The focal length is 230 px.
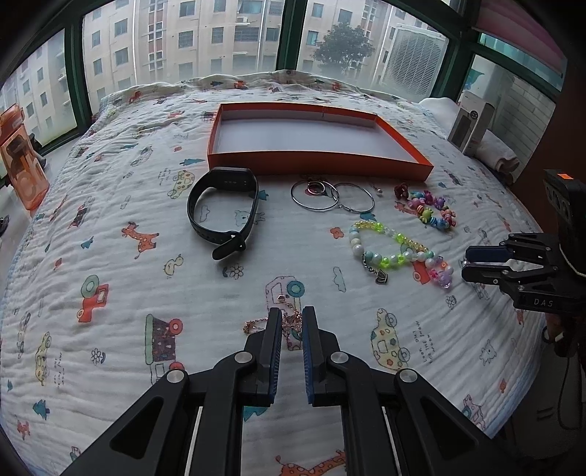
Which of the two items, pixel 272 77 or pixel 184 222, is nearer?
pixel 184 222

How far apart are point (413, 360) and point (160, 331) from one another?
17.8 cm

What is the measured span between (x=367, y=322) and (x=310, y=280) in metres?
0.053

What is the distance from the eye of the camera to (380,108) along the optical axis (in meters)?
0.486

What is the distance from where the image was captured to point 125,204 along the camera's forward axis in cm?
19.0

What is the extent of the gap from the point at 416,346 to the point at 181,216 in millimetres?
226

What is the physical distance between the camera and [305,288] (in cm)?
16.1

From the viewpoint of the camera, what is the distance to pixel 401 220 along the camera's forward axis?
222 mm

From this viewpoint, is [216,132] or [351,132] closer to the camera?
[216,132]

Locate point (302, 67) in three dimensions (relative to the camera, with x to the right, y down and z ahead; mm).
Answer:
(25, -536, 477)

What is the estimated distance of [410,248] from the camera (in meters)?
0.199

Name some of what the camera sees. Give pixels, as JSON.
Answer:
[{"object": "black smart band", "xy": [220, 212]}, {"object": "small ring", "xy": [314, 188]}, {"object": "rose-gold chain", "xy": [289, 322]}]

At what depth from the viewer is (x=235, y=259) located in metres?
0.168

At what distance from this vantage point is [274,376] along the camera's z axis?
0.069 m

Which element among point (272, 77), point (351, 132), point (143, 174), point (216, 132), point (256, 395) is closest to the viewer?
point (256, 395)

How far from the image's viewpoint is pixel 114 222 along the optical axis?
0.174 metres

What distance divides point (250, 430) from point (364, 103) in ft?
2.227

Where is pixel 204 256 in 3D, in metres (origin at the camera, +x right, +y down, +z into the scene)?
(-0.070, 0.001, 0.166)
